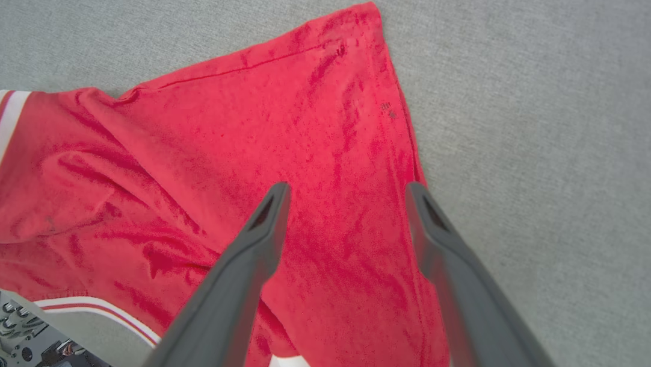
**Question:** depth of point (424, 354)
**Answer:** 0.197 meters

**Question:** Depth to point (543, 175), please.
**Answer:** 0.199 meters

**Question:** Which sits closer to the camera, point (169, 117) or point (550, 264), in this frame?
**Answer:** Point (550, 264)

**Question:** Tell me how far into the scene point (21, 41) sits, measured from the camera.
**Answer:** 0.278 meters

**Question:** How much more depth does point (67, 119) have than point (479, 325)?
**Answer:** 0.172 meters

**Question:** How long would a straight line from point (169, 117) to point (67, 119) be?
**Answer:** 0.077 meters

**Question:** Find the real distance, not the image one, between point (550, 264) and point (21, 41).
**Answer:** 0.492 meters

